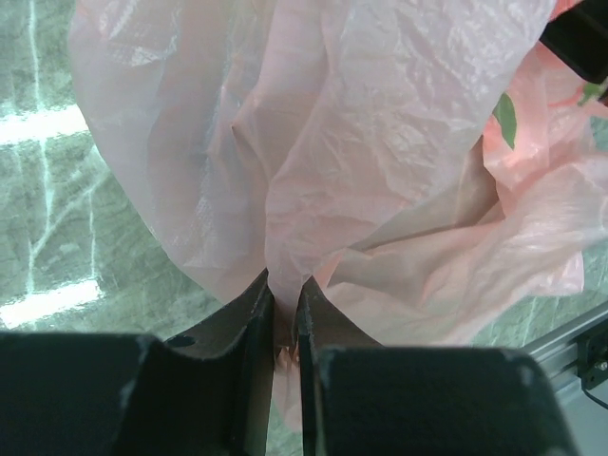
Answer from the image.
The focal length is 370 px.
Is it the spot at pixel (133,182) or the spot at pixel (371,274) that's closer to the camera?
spot at pixel (133,182)

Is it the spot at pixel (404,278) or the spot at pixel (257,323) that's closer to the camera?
spot at pixel (257,323)

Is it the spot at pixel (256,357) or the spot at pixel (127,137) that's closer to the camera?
spot at pixel (256,357)

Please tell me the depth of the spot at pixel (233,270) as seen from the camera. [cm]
23.0

